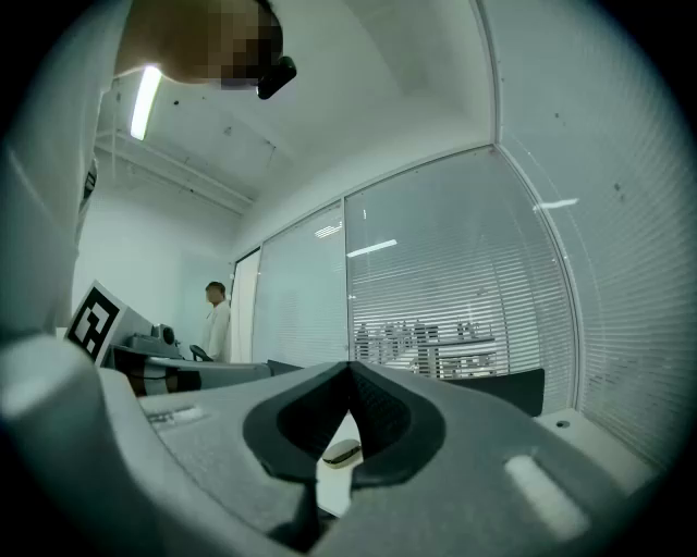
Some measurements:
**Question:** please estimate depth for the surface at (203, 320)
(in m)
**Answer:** 1.81

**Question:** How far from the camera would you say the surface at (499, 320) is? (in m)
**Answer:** 0.60

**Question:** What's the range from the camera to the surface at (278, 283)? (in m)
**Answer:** 1.52

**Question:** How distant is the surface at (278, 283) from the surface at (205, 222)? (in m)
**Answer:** 1.96

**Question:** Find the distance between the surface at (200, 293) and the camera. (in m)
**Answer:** 1.87

